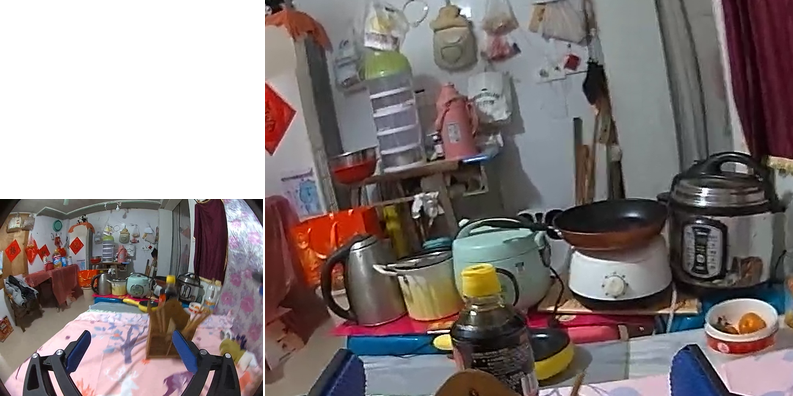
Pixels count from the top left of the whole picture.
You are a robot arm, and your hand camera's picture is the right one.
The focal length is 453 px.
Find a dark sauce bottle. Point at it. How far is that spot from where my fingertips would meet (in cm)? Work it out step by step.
Where the fingertips would meet: at (522, 357), depth ≈ 12.9 cm
Dark sauce bottle: at (488, 344), depth ≈ 38.9 cm
Ahead = object depth - fingertip depth = 38.9 - 12.9 = 26.0 cm
Right of the fingertips ≈ -2.7 cm
Down from the fingertips ≈ 6.1 cm
Total distance = sqrt(ahead^2 + right^2 + down^2) = sqrt(26.0^2 + (-2.7)^2 + 6.1^2) = 26.8 cm
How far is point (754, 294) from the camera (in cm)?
85.5
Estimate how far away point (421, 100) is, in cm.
241.4
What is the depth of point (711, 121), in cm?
208.8
